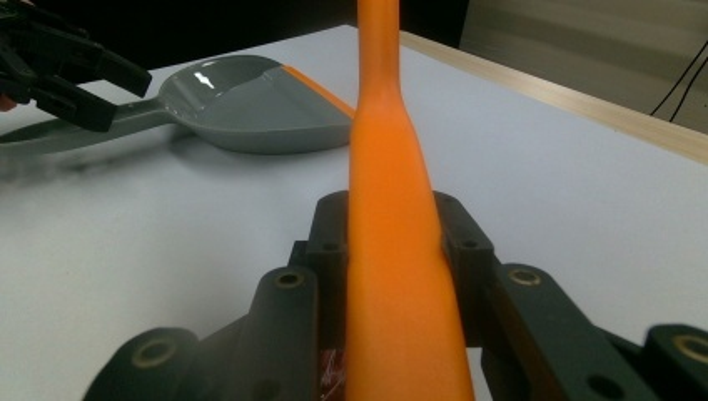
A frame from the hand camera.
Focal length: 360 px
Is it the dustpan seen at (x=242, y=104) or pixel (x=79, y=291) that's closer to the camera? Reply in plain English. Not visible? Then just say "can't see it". Weighing the dustpan seen at (x=242, y=104) against pixel (x=79, y=291) for camera distance, the nearer is pixel (x=79, y=291).
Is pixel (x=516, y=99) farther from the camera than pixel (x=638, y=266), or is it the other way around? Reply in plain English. When pixel (x=516, y=99) and pixel (x=638, y=266) are compared by camera distance, the farther is pixel (x=516, y=99).
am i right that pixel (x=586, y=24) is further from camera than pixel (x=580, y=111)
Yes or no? yes
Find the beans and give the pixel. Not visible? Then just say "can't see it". can't see it
